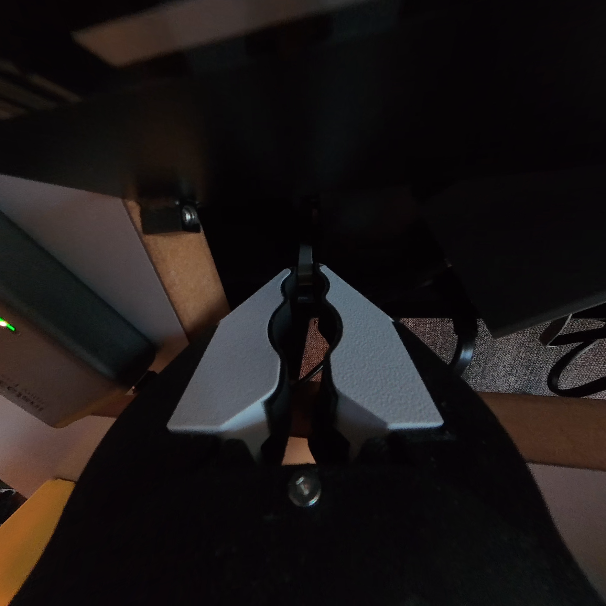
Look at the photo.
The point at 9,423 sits 18.7 centimeters from the camera.
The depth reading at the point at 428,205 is 12.6 centimeters.
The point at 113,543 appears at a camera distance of 4.6 centimeters.
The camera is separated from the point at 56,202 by 8.1 centimeters.
